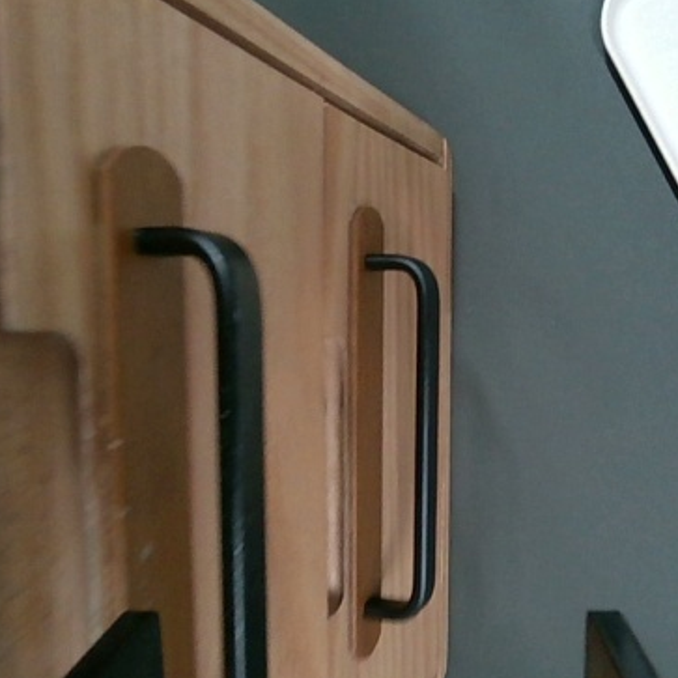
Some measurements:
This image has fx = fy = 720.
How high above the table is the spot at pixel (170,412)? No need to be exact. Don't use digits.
twenty-seven centimetres
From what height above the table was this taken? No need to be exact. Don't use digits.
forty-three centimetres
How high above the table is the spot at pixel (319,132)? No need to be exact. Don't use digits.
seventeen centimetres
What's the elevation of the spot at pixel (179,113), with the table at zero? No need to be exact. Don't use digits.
twenty-six centimetres
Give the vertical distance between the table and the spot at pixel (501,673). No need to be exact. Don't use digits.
zero centimetres
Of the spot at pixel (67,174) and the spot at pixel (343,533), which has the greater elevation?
the spot at pixel (67,174)
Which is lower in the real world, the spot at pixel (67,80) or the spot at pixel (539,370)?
the spot at pixel (539,370)
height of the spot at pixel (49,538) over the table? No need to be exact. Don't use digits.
thirty-one centimetres
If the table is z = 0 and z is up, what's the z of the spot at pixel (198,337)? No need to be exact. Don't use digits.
twenty-five centimetres
